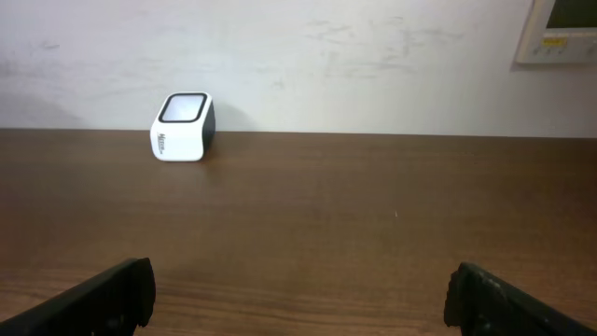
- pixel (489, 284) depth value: 75 mm.
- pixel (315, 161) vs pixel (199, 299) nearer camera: Pixel (199, 299).
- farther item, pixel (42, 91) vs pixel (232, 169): Pixel (42, 91).
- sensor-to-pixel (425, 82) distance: 559 mm.
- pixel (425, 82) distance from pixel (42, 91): 787 mm.
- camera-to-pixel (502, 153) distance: 536 mm.
